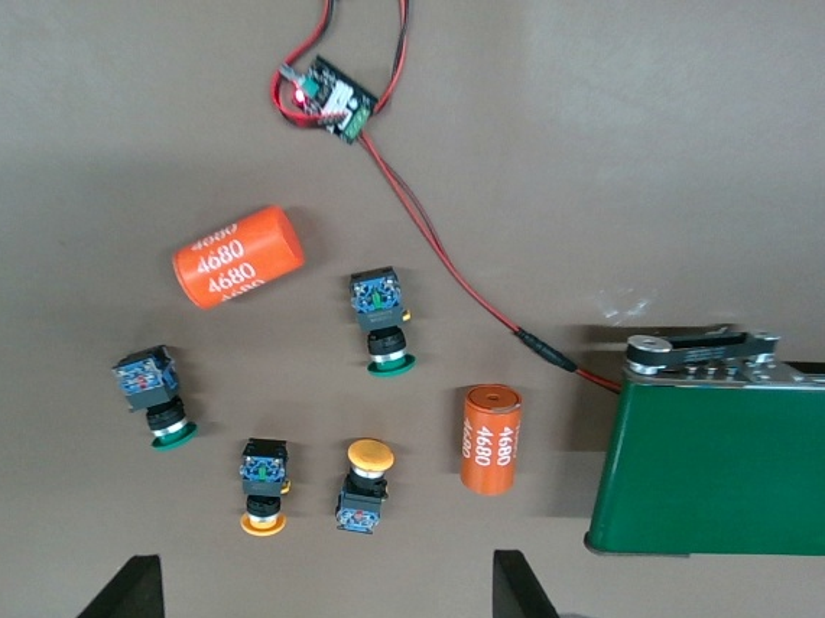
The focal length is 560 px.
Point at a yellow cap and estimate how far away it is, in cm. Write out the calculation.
Pixel: (370, 455)
Opposite edges: (348, 455), (393, 455)
Size in the image = 393 - 348 = 45 px
Real size: about 3.8 cm
Depth = focal length * real size / size in the image = 560 * 3.8 / 45 = 47.3 cm
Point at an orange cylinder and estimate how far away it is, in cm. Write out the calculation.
Pixel: (257, 249)
Opposite edges: (223, 229), (251, 288)
Size in the image = sqrt((251 - 223)^2 + (288 - 229)^2) = 65 px
Real size: about 4.4 cm
Depth = focal length * real size / size in the image = 560 * 4.4 / 65 = 37.9 cm
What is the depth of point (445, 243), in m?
0.420
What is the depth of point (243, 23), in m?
0.361
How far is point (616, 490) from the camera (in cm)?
42.8
